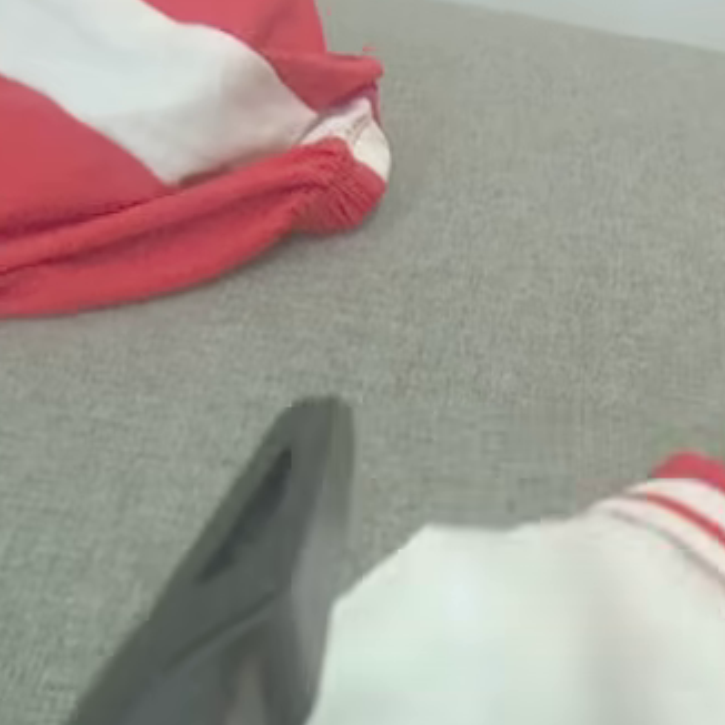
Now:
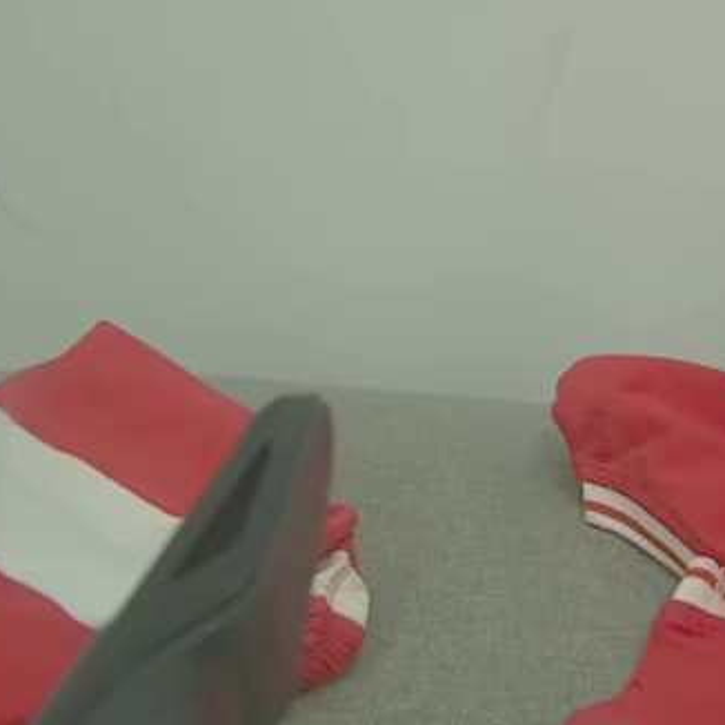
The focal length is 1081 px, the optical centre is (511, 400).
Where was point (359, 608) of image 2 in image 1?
[380, 161]
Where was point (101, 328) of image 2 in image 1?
out of view
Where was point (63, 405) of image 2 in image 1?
out of view
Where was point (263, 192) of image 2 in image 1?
out of view
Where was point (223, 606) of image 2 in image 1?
on the gripper
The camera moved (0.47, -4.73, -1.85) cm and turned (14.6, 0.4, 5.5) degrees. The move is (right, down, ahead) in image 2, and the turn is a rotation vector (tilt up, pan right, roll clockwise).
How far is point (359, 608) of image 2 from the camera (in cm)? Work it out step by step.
Match in image 1: (380, 161)
Lens distortion: small
With the camera's turn undone = (380, 161) rotated by (-14.6, -0.4, -5.5) degrees = (366, 453)
Disparity in y = 453 - 608 = -155 px
Pixels from centre = 453 - 400 = 53 px
Depth = (focal length × move down - pixels from centre × move ahead) / disparity = (1081 × (-4.73) - 53 × (-1.85)) / (-155) = (-5113.13 - (-98.05)) / (-155) = -5015.08 / (-155) = 32.4 cm
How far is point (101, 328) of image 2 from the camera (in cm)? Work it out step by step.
Match in image 1: out of view, so can't triangulate
Depth ≈ 33.6 cm
